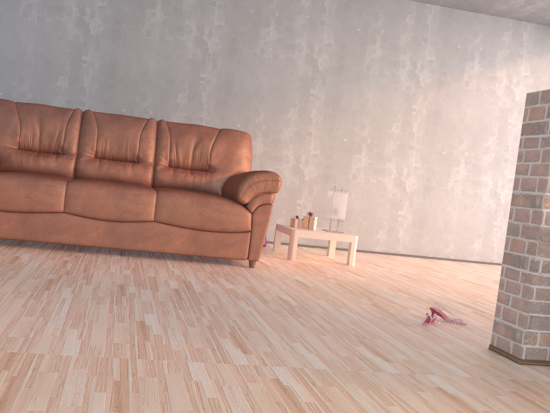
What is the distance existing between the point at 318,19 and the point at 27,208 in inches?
134

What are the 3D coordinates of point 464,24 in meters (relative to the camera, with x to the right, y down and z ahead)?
(1.86, -1.79, 6.26)

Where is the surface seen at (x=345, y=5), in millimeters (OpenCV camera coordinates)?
(661, -1901, 5954)

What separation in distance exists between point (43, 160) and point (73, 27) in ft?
5.40

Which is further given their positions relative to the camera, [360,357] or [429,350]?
[429,350]

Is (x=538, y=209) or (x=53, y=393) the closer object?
(x=53, y=393)

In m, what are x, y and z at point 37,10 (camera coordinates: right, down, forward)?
(-2.05, -1.69, 5.30)

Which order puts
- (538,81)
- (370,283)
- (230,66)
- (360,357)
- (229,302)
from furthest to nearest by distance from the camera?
(538,81)
(230,66)
(370,283)
(229,302)
(360,357)

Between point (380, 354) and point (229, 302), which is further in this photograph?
point (229, 302)

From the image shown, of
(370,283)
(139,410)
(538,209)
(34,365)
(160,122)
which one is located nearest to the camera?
(139,410)

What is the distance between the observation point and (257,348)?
2166 millimetres

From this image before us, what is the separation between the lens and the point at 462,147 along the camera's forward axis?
250 inches

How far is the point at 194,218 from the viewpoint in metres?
3.97

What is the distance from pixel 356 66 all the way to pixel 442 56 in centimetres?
90

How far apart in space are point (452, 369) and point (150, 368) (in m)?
1.08

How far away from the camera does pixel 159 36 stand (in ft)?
18.2

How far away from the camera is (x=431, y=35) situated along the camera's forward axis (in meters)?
6.18

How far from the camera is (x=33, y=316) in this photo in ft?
7.22

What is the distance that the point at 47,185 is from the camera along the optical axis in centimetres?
376

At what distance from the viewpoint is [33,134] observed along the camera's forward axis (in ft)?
14.4

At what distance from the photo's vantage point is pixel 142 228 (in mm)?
3919

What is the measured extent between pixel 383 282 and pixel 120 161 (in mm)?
2093

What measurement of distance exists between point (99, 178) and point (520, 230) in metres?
2.93
